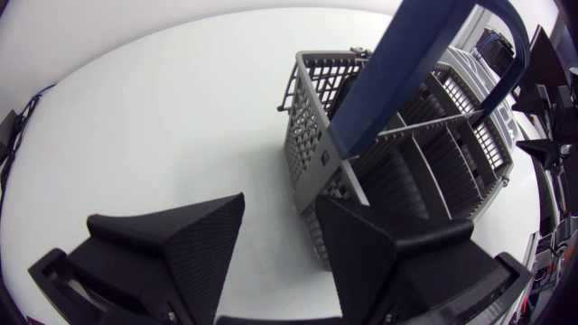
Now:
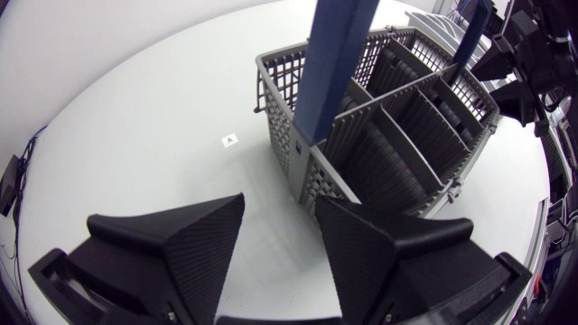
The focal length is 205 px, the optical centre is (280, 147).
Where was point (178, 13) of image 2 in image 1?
out of view
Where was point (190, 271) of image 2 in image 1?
on the gripper
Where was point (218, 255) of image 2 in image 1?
on the gripper
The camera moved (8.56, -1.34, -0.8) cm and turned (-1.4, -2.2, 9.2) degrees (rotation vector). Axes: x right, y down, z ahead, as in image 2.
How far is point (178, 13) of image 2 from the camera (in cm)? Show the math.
Match in image 1: out of view, so can't triangulate
Depth: about 37.7 cm
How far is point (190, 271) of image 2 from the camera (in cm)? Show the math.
Match in image 1: it moves with the camera, so can't triangulate
Depth: about 5.1 cm
